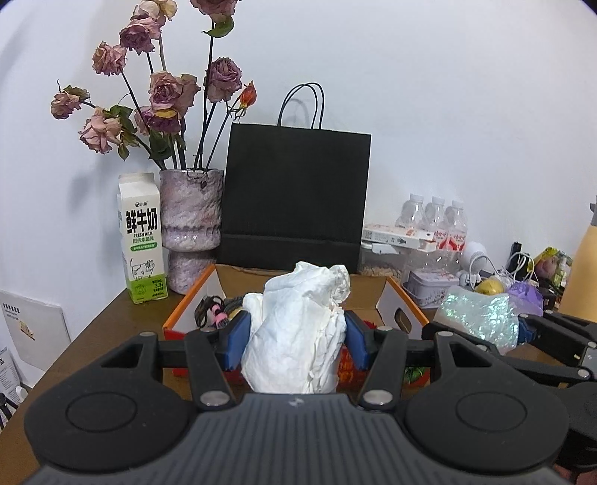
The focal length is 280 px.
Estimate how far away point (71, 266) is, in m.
0.586
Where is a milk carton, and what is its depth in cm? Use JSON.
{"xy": [140, 221], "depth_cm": 42.3}
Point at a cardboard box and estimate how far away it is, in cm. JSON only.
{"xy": [378, 299], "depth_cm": 51.0}
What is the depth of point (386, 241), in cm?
51.0
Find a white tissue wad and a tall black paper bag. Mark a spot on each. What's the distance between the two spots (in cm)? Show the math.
White tissue wad: at (291, 354), depth ≈ 11.9 cm
Tall black paper bag: at (295, 185), depth ≈ 47.6 cm
Difference in the image plane ≈ 15.7 cm
Depth difference = 47.6 − 11.9 = 35.7 cm
Distance = √(difference in the image plane² + depth difference²) = √(15.7² + 35.7²) = 39.0 cm
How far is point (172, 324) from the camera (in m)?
0.292
